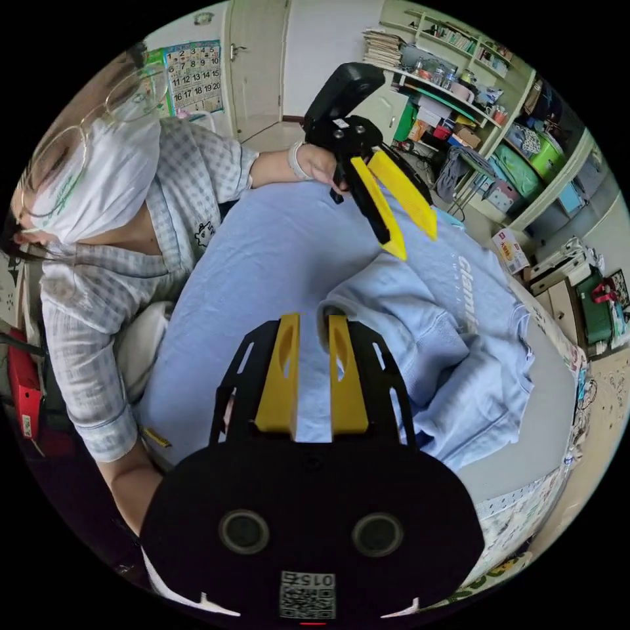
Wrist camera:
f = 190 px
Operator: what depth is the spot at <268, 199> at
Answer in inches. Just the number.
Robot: 14.7
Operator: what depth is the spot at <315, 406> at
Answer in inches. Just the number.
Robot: 10.1
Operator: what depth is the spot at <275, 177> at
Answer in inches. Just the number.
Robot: 15.1
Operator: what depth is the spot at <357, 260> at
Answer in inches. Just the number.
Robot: 13.4
